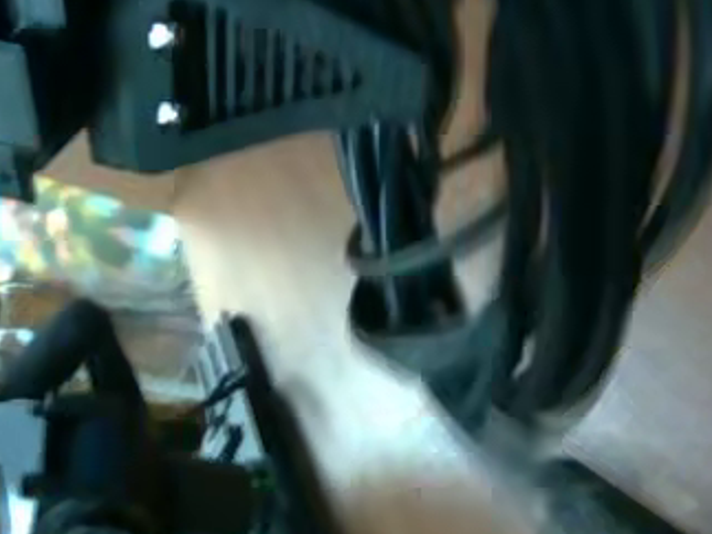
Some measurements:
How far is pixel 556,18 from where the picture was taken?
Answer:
approx. 5.7 in
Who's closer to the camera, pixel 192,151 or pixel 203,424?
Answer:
pixel 192,151
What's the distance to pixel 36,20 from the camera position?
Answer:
approx. 5.6 in
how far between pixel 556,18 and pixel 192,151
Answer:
approx. 3.6 in
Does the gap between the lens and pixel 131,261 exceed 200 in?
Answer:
no
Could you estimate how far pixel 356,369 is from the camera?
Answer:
approx. 18.0 in
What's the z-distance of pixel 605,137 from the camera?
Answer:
approx. 5.9 in
